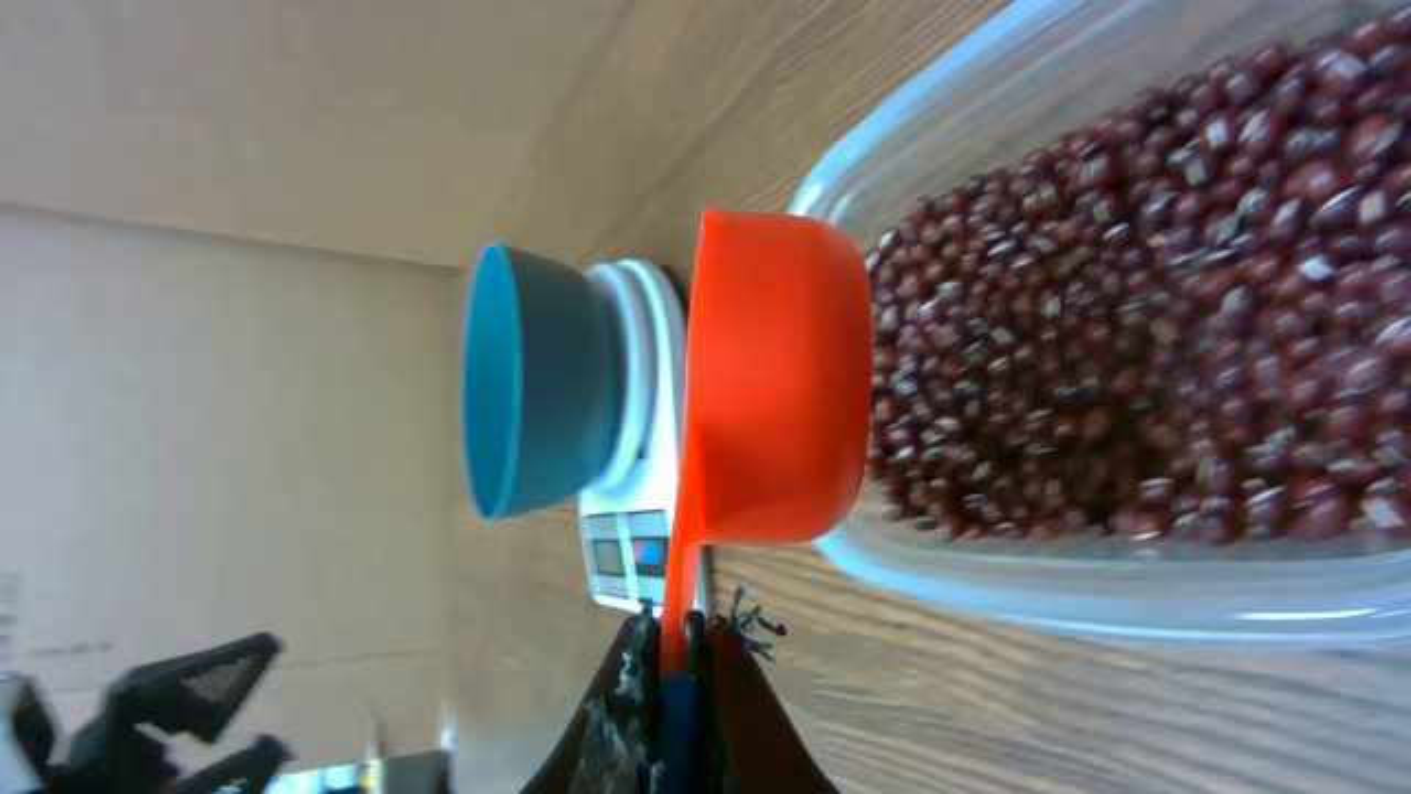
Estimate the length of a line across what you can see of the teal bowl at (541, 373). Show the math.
True span ≈ 13.7 cm
Edge pixels: (542, 259), (542, 506)
Apparent span = 506 - 259 = 247 px
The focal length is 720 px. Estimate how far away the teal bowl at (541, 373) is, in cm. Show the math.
Distance from the camera = focal length × true span / apparent span = 720 × 13.7 / 247 = 39.9 cm
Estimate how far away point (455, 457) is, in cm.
113.1
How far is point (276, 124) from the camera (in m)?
0.695
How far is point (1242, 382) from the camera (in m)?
0.130
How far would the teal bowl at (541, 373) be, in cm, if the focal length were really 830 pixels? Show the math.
Distance from the camera = focal length × true span / apparent span = 830 × 13.7 / 247 = 46.0 cm
